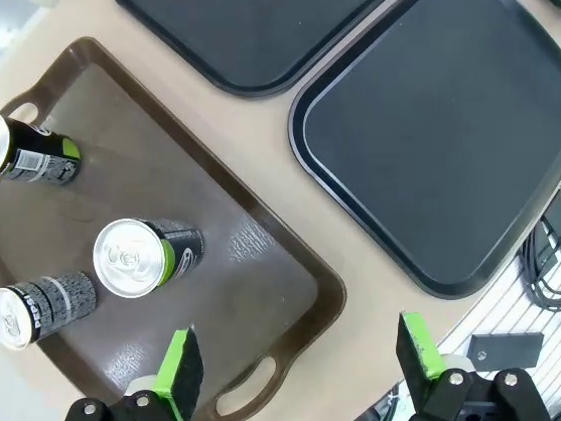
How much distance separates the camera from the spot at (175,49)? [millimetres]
333 millimetres
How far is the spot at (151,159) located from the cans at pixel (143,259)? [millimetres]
147 millimetres
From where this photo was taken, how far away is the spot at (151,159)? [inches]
13.3 inches
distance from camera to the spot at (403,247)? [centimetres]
33.7 centimetres
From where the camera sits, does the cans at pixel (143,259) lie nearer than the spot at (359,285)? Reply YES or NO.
YES
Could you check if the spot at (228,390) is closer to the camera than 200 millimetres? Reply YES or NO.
NO
